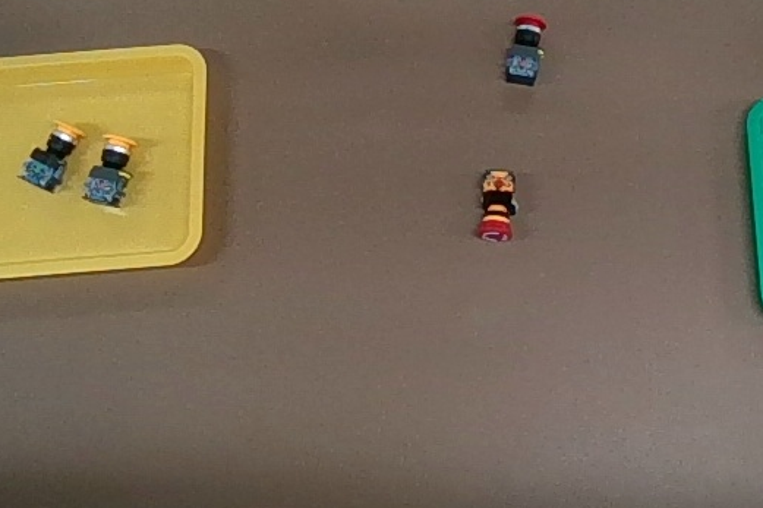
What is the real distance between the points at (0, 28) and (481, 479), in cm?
78.4
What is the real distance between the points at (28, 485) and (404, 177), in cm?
50.5
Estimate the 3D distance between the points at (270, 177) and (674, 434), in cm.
53.2
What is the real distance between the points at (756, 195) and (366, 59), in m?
0.481
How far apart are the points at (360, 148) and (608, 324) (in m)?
0.346
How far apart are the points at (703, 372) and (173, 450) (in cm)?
56.8
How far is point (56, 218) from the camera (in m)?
1.082
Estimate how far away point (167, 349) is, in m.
1.039
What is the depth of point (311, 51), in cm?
114.8
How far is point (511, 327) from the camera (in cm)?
104.2
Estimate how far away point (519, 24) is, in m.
1.144
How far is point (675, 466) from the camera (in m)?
0.996
